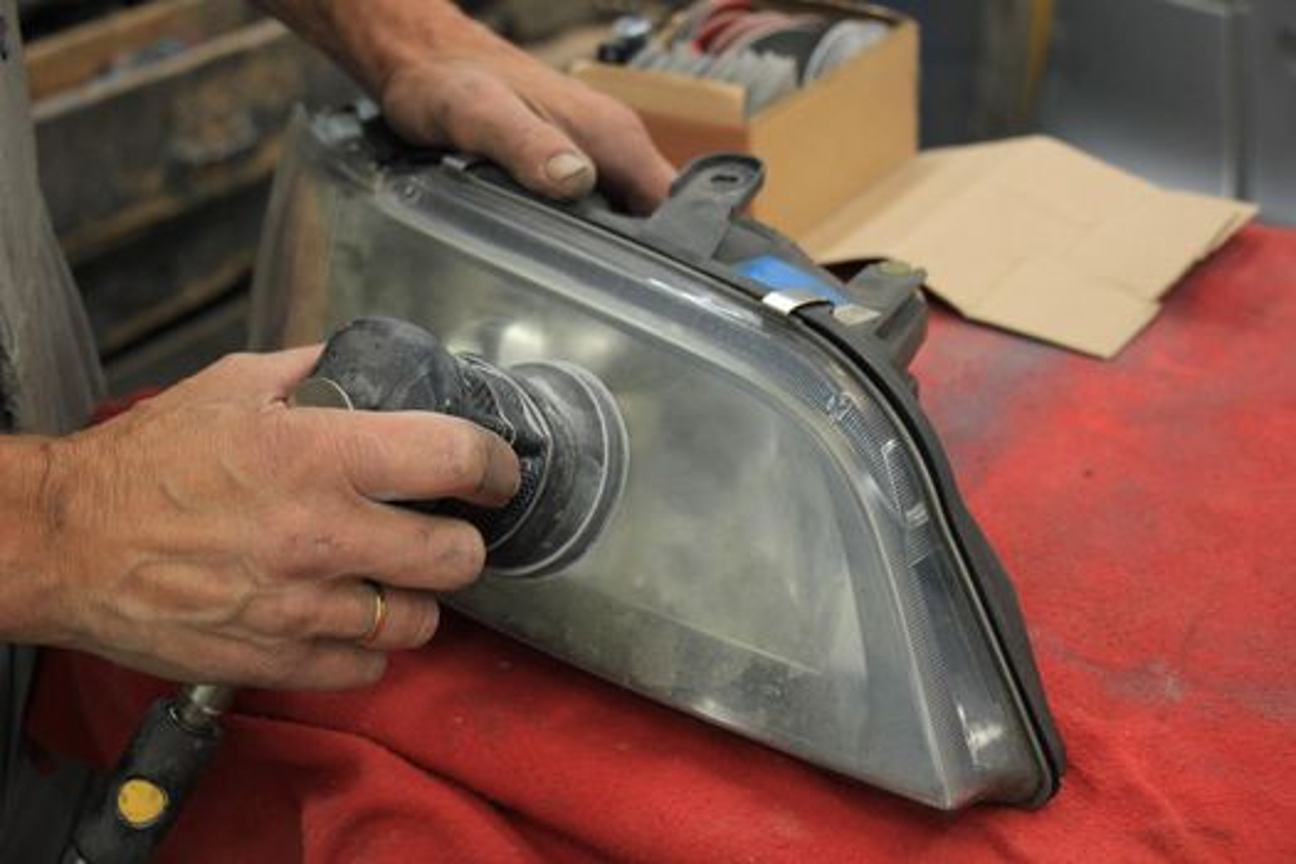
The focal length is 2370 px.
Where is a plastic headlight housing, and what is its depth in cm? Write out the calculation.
Position in the image: (729, 460)
Opposite edges: (299, 119), (1055, 778)
Apparent span = sqrt((1055 - 299)^2 + (778 - 119)^2) = 1003 px
True span: about 47.0 cm
Depth = focal length * true span / apparent span = 2370 * 47.0 / 1003 = 111.1 cm
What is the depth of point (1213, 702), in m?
1.151
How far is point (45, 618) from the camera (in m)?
1.060
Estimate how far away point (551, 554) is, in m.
1.135
